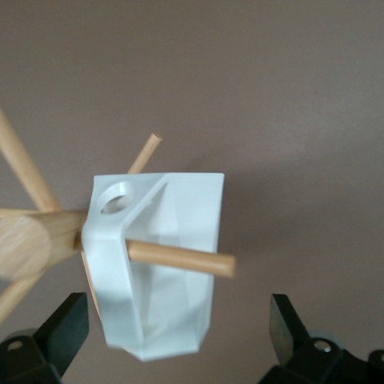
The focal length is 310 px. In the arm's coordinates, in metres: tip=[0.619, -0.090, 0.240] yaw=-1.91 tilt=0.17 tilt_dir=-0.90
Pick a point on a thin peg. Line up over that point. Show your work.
Thin peg: pixel (180, 258)
Going straight down, the gripper lands at: (179, 310)
Offset right in the picture ≈ 0.000 m
Offset up in the picture ≈ 0.033 m
Picture right, in the arm's axes = (cos(yaw), sin(yaw)) = (cos(-1.91), sin(-1.91)) = (-0.333, -0.943)
Picture up, in the arm's axes = (-sin(yaw), cos(yaw)) = (0.943, -0.333)
Move = offset right × picture right + offset up × picture up = 0.000 × (-0.333, -0.943) + 0.033 × (0.943, -0.333) = (0.031, -0.011) m
Target = tip + move = (0.619, -0.090) + (0.031, -0.011) = (0.650, -0.101) m
Distance to move = √(0.031² + (-0.011)²) = 0.033 m
Lined up already (within 0.02 m)? 0.033 ≥ 0.02, so no
